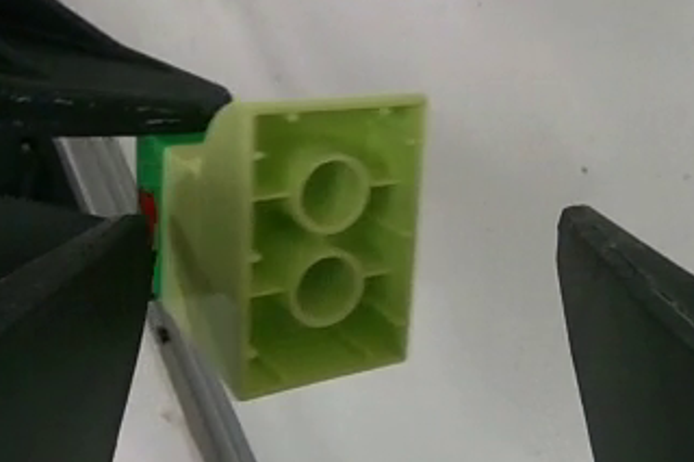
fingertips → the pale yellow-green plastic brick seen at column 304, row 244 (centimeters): 1.2
